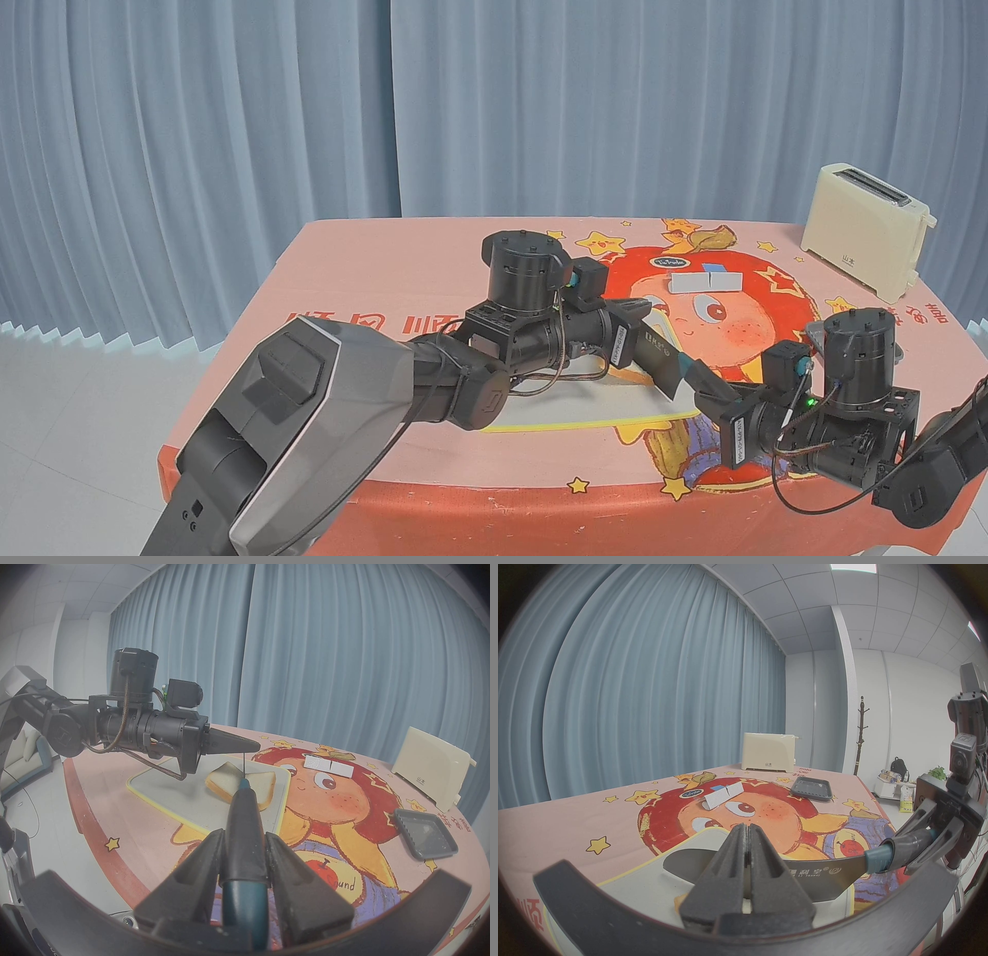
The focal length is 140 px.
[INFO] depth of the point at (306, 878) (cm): 5
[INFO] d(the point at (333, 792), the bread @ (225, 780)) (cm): 19
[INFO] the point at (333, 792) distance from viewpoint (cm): 23
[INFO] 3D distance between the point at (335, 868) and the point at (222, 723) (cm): 120
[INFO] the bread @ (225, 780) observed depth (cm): 19
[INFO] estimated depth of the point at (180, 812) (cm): 16
